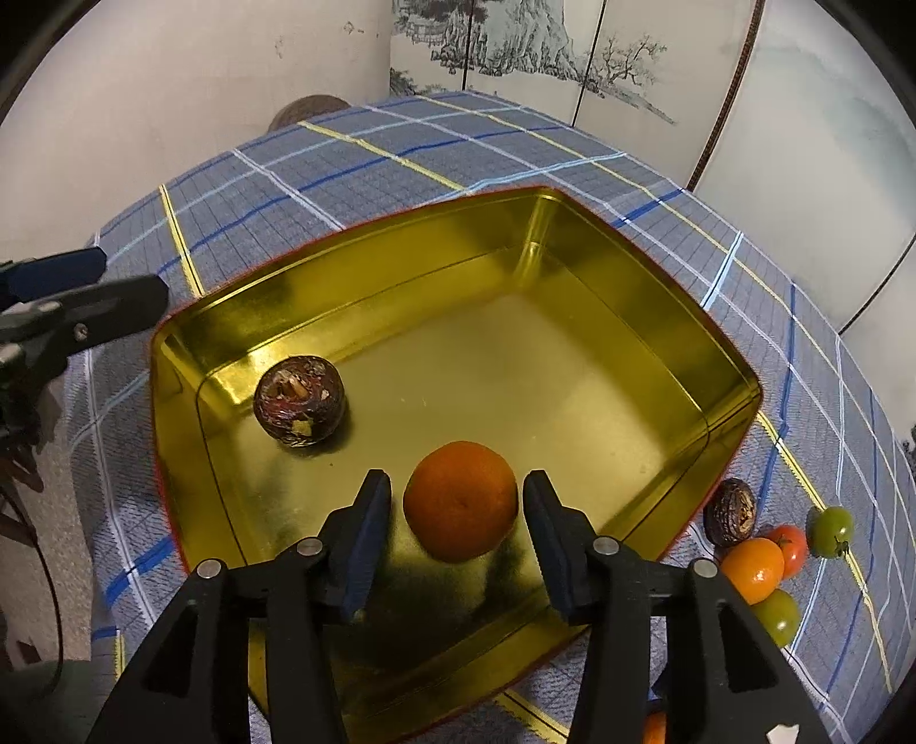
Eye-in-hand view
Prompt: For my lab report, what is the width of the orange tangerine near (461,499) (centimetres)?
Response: 3.9 cm wide.

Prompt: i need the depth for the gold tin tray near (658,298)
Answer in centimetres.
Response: Somewhere near 16.3 cm.

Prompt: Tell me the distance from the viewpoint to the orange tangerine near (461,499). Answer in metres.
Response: That's 0.105 m.

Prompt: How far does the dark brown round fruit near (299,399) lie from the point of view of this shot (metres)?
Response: That's 0.129 m.

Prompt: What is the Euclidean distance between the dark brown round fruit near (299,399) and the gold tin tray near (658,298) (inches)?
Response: I'd say 7.2 in.

